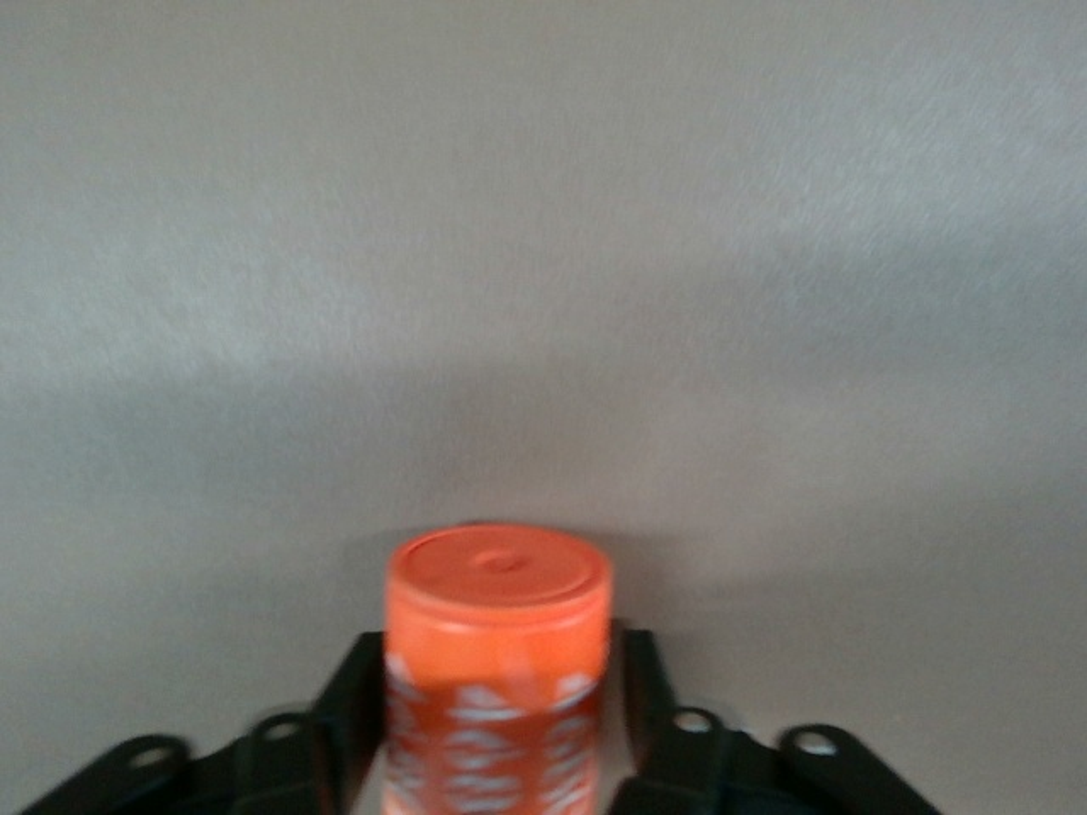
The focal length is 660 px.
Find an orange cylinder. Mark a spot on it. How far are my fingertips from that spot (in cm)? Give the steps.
Where the fingertips would meet: pixel (507, 663), depth ≈ 16.4 cm
Orange cylinder: pixel (496, 607), depth ≈ 11.9 cm
Forward = object depth - fingertip depth = 11.9 - 16.4 = -4.5 cm
Right of the fingertips ≈ 0.1 cm
Down from the fingertips ≈ -2.7 cm
Distance = √(forward² + right² + down²) = √((-4.5)² + 0.1² + (-2.7)²) = 5.2 cm
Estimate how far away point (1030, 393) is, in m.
0.141
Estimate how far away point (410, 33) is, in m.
0.138
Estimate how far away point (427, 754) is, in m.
0.124
